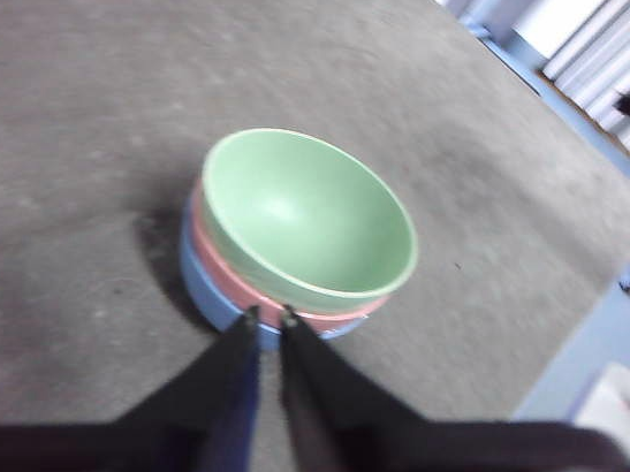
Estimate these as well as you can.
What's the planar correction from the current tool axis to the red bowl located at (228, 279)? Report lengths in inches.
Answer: Left 1.0 in; down 2.7 in.
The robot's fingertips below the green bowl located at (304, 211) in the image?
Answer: Yes.
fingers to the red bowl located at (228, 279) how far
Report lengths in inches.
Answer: 6.9 in.
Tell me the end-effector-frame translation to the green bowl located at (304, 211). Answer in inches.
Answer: Right 1.1 in; down 2.9 in; forward 11.3 in.
